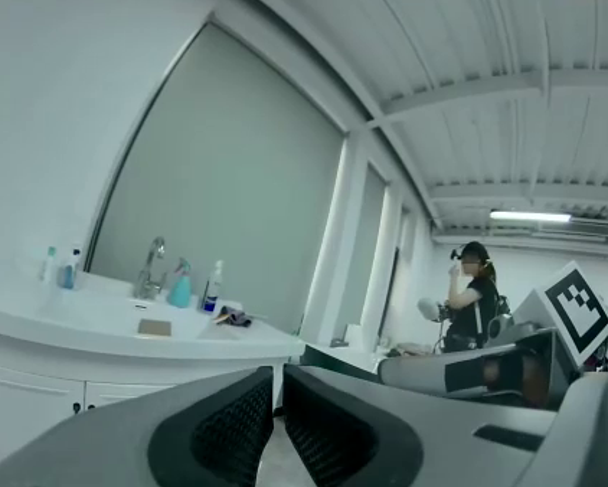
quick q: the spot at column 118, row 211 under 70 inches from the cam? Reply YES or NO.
YES.

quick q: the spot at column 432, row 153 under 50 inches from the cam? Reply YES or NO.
NO.

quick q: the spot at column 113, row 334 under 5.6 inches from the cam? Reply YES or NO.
NO.

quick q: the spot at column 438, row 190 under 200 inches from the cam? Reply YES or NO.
YES.

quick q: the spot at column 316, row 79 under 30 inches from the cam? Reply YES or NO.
NO.

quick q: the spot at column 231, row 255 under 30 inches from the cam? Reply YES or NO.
NO.

